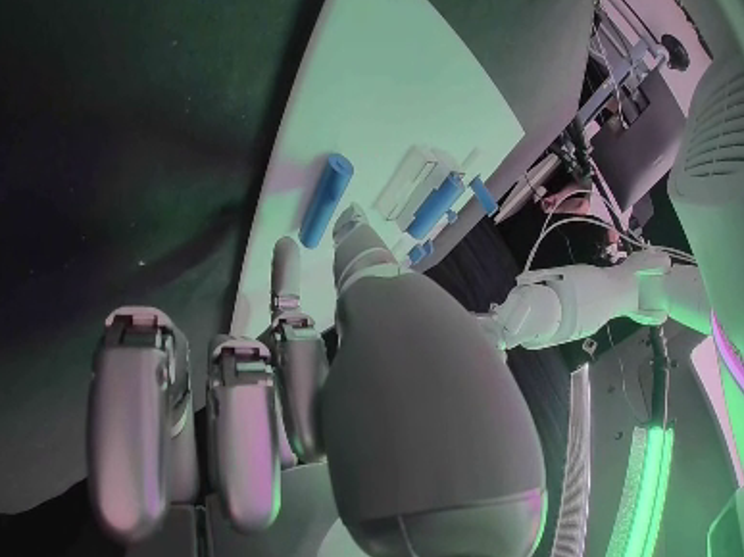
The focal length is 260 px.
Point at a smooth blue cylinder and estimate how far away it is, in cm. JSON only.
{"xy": [339, 171], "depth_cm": 11.7}
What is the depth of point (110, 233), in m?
0.080
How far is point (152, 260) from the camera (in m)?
0.106
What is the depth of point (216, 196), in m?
0.107
